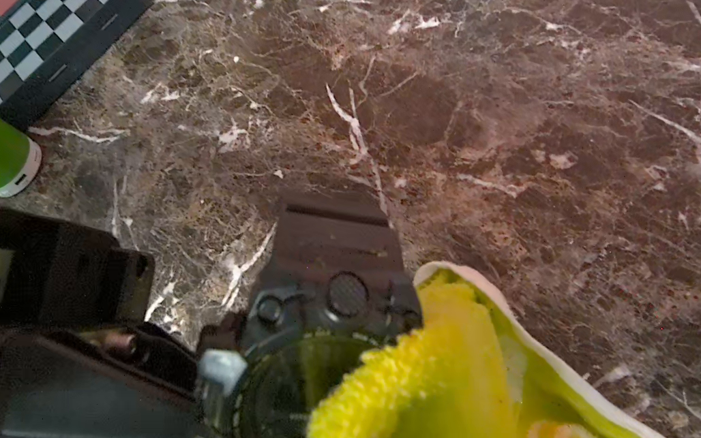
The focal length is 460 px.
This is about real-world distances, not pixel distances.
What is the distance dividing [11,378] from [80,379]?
1.4 cm

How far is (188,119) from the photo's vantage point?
0.42 m

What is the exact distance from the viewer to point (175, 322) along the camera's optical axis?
343mm

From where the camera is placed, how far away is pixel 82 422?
0.10 meters

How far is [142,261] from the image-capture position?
163mm

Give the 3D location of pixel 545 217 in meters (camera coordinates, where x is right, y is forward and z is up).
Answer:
(0.126, 0.305, 0.001)

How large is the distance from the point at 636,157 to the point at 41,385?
0.33 metres

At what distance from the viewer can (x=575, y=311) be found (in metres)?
0.28

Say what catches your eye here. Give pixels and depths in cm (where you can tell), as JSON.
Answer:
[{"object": "black watch", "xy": [338, 295], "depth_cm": 9.8}, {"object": "dial", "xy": [271, 417]}, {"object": "table", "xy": [533, 98], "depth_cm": 33.8}]

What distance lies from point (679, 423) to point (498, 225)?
134mm

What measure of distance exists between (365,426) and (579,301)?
0.800 feet

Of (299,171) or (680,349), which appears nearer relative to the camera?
(680,349)

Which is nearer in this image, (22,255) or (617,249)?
(22,255)

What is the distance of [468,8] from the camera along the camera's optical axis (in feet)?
1.25

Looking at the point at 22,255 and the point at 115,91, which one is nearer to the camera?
the point at 22,255

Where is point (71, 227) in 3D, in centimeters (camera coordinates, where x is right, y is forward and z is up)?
(-8.3, 13.3, -0.2)

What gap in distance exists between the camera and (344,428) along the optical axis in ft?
0.25

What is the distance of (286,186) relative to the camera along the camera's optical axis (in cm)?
36.3
